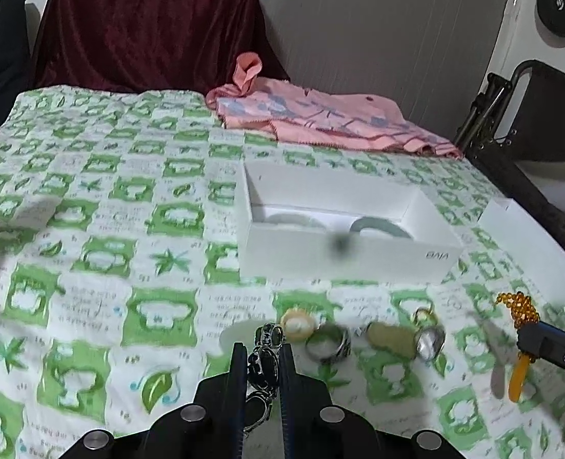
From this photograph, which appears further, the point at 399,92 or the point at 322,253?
the point at 399,92

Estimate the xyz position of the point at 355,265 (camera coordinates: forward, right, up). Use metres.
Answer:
(0.231, 0.055, -0.026)

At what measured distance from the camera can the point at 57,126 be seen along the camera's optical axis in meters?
0.372

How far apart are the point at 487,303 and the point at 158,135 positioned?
43.2 centimetres

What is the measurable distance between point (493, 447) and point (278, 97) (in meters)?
0.577

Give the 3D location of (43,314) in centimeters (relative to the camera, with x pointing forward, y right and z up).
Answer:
(14.8, -14.7, -4.7)

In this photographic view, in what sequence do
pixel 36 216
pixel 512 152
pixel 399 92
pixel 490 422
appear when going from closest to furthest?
pixel 490 422
pixel 36 216
pixel 512 152
pixel 399 92

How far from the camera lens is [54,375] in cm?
12.3

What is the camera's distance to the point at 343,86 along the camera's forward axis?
820 millimetres

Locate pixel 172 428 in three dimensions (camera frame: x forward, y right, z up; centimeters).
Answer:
(6.2, -2.7, -4.8)

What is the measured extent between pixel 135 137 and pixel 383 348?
37.5cm

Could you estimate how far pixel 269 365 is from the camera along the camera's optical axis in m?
0.117

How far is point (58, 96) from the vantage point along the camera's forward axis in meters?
0.454

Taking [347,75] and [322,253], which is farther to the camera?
[347,75]

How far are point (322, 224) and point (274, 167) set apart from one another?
67 mm

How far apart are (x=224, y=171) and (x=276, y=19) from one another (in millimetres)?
599

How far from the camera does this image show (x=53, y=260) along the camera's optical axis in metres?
0.181

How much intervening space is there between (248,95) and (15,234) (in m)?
0.480

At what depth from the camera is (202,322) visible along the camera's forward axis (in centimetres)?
18.0

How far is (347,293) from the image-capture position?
0.752 ft

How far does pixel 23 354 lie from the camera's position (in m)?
0.124

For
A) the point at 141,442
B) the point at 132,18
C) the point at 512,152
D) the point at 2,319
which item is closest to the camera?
the point at 141,442

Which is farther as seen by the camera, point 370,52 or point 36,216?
point 370,52
